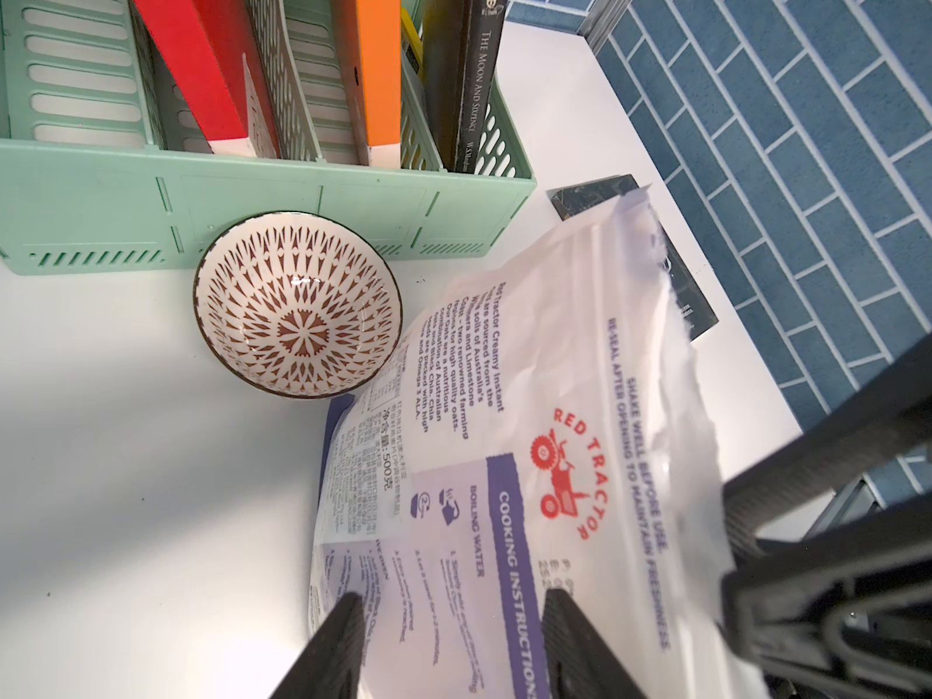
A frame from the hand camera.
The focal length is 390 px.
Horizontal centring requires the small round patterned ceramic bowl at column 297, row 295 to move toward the right.
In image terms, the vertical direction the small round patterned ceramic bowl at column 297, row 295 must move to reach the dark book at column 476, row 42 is up.
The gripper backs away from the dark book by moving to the left.
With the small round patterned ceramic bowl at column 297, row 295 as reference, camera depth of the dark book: closer.
